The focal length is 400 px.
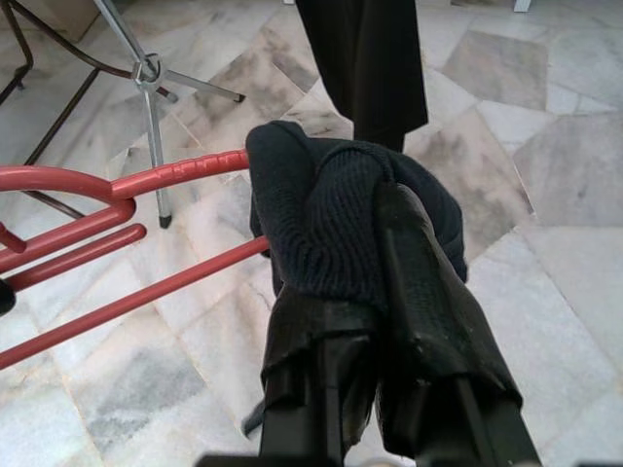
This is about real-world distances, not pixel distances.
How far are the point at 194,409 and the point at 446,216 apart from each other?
0.803 metres

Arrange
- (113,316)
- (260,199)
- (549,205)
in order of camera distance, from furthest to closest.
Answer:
(549,205) → (113,316) → (260,199)

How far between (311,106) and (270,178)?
1.038 m

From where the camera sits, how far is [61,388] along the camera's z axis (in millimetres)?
843

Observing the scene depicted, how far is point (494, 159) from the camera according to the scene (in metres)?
0.921

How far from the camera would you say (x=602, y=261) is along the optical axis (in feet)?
2.567

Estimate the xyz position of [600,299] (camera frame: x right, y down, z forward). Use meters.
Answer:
(0.549, 0.136, 0.749)

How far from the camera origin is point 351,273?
0.060 metres

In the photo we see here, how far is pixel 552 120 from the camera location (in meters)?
0.944

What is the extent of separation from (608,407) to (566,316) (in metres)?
0.157

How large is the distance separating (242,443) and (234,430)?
0.094 ft

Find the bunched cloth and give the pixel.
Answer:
(341,205)

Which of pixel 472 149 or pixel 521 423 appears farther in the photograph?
pixel 472 149

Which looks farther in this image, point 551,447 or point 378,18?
point 551,447

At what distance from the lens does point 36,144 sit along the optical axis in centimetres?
117.2

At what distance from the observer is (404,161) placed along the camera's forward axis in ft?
0.320

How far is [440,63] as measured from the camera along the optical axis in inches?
42.52

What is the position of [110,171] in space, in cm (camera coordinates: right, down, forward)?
(-55.4, -15.5, 107.8)
